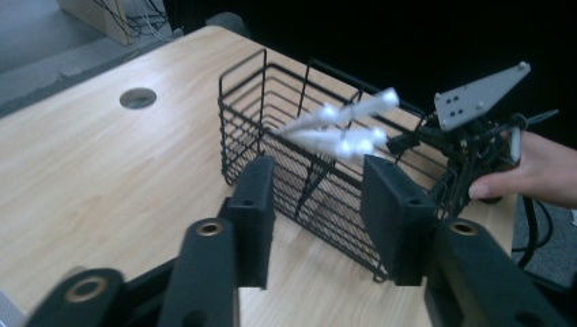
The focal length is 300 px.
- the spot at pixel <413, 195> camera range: 3in.
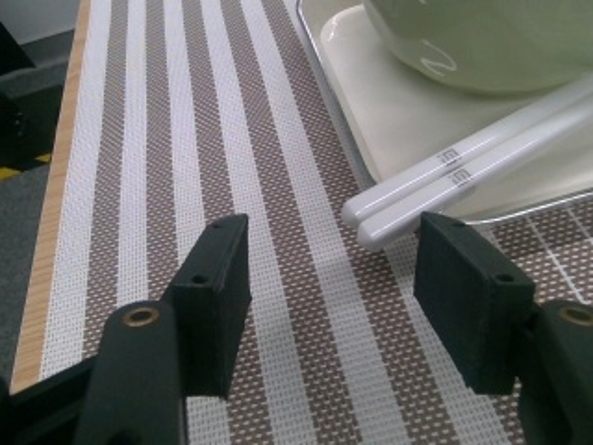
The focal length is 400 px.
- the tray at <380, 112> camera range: 6in.
